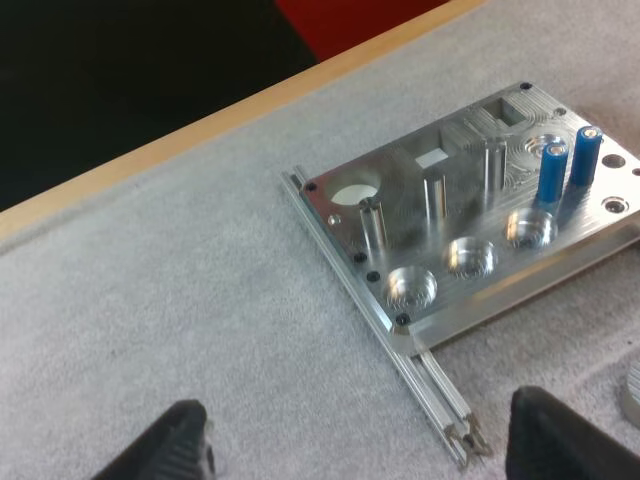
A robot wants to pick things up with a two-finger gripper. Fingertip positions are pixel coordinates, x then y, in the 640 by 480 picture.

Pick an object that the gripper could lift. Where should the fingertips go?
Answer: [[559, 153], [613, 167]]

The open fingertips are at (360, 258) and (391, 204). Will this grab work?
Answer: Yes

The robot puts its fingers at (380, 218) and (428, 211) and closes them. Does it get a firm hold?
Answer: No

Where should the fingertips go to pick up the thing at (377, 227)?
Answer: [[350, 234], [398, 225]]

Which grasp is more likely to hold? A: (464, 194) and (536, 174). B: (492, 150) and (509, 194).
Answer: B

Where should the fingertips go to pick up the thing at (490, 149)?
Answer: [[470, 173], [519, 173]]

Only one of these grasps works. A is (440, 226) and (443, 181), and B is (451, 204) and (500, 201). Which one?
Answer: A

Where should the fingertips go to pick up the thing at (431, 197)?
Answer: [[411, 205], [459, 201]]

